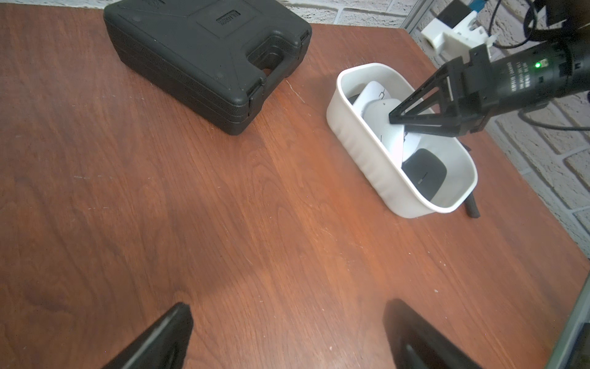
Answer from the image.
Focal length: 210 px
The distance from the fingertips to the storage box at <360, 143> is 265 mm.
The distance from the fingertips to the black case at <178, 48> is 281 mm.
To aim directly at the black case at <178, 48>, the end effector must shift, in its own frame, up.
